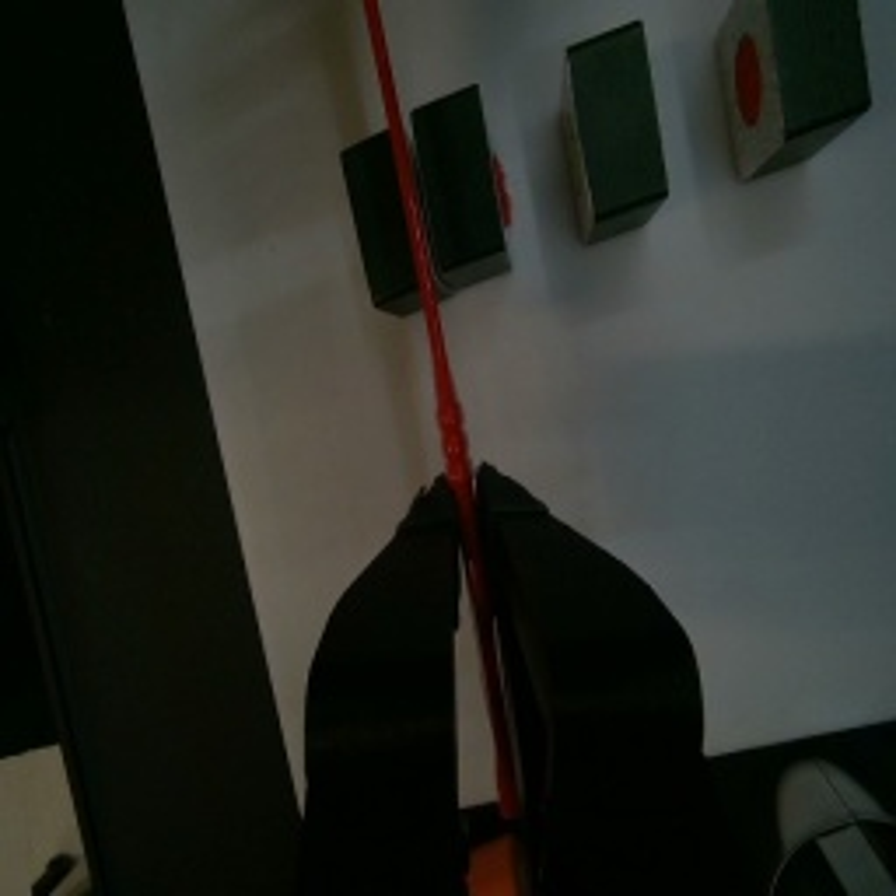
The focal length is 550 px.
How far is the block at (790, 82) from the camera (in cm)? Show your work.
True size ≈ 3.6 cm
Edge pixels: (726, 92), (865, 72)
Size in pixels = √((865 − 726)² + (92 − 72)²) = 140 px
Depth = focal length × true size ÷ size in pixels = 550 × 3.6 ÷ 140 = 14.1 cm
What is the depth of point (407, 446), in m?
0.20
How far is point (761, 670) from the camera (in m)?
0.19
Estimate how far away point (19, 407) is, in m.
0.22
